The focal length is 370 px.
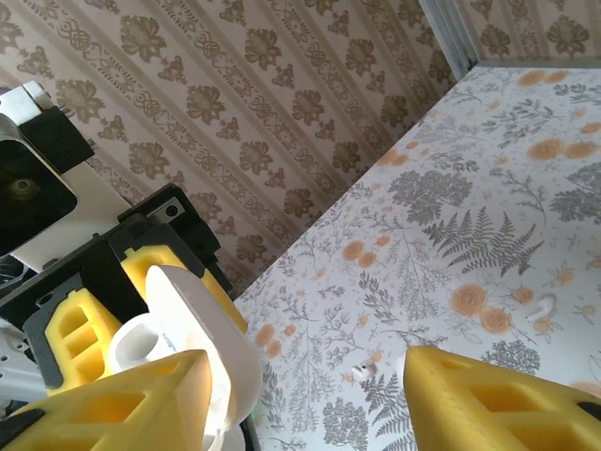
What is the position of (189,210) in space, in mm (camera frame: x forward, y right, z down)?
(198, -62, -8)

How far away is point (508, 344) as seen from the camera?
1.205 ft

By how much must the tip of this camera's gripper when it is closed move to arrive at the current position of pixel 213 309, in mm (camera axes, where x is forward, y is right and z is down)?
(14, -27, -11)

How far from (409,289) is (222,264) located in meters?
0.432

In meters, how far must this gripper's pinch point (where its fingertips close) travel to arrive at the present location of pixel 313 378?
0.434

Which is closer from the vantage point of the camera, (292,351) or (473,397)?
(473,397)

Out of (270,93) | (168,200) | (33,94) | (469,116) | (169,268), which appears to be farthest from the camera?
(270,93)

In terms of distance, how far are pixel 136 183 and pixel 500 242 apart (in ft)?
1.945

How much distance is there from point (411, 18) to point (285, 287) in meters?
0.581

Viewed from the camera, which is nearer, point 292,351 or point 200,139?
point 292,351

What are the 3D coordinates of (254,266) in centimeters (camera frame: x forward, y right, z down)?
(81.1, -10.9, 9.1)

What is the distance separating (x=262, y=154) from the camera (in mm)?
722

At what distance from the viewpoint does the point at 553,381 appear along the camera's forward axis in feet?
1.067

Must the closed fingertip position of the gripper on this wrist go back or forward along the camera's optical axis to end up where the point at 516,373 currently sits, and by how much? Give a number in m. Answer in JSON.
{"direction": "back", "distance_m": 0.019}

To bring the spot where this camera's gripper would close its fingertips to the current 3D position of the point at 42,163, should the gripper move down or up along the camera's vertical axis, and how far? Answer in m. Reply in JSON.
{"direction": "up", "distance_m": 0.059}

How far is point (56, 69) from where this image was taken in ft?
1.829

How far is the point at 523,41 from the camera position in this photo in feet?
2.121

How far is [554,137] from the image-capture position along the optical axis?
0.492m

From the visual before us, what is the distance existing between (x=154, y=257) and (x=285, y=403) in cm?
41.5

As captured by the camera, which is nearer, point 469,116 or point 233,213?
point 469,116

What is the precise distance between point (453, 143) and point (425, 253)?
0.743ft

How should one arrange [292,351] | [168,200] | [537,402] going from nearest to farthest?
1. [537,402]
2. [168,200]
3. [292,351]

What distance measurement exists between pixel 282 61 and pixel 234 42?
0.298ft

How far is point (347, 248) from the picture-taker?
618mm

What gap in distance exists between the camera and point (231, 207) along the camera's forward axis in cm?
74.2

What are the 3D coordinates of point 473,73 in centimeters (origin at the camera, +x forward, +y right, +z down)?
(71.1, 33.3, -29.6)

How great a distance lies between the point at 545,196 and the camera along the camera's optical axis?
44.6 centimetres
